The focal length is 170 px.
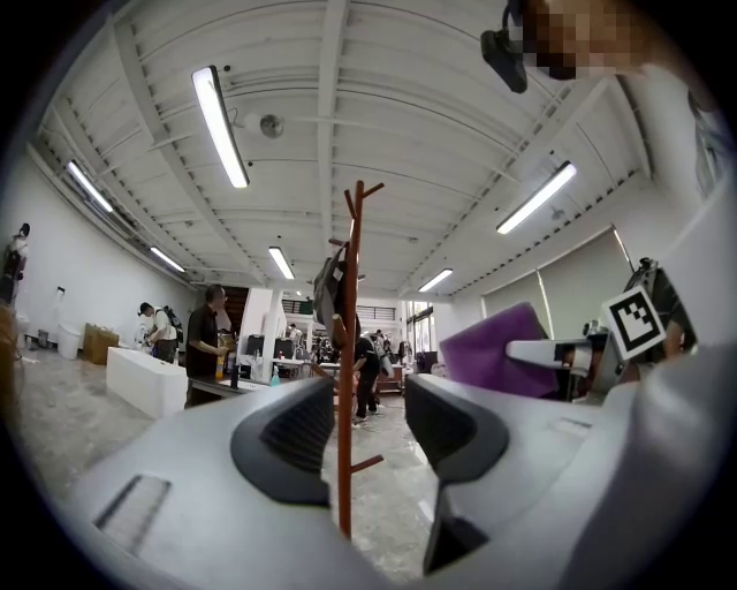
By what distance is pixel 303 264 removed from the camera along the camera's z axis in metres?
3.504

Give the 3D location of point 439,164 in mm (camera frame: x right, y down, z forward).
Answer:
(697, -1324, 1474)

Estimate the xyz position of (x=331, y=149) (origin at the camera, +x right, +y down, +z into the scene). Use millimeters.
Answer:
(-371, -1324, 1305)

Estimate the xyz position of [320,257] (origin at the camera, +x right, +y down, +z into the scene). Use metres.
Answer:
(-0.986, -0.690, 3.262)

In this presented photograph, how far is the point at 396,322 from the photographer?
4.732 m

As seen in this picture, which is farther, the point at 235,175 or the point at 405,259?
the point at 405,259

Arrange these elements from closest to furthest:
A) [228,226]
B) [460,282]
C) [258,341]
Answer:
[228,226]
[258,341]
[460,282]

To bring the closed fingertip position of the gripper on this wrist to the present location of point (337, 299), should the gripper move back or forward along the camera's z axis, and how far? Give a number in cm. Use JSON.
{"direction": "forward", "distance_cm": 34.7}

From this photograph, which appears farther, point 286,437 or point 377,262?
point 377,262

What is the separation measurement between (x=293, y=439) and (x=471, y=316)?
522.9 cm

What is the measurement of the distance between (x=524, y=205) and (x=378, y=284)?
342.2 centimetres

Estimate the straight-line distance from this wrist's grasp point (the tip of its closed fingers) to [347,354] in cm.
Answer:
30.0

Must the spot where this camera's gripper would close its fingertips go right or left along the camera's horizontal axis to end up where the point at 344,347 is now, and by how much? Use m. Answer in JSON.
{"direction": "left", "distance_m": 0.070}

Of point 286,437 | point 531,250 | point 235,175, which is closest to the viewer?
point 286,437

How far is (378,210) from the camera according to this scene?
84.86 inches

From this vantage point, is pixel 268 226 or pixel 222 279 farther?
pixel 222 279

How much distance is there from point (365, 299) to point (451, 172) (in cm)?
373.7

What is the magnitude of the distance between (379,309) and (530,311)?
15.321 feet

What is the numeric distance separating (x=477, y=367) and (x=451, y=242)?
2.721 m

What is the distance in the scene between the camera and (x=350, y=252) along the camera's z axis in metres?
0.486

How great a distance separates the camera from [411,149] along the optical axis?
4.441ft

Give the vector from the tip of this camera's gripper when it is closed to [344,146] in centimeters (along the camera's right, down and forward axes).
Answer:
(-25.9, -144.2, 124.1)

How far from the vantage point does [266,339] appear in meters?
3.632

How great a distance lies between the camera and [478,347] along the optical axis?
0.217 m

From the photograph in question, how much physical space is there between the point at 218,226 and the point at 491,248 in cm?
476.0

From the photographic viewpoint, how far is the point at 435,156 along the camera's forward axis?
1395 mm

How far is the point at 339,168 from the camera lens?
1.578 metres
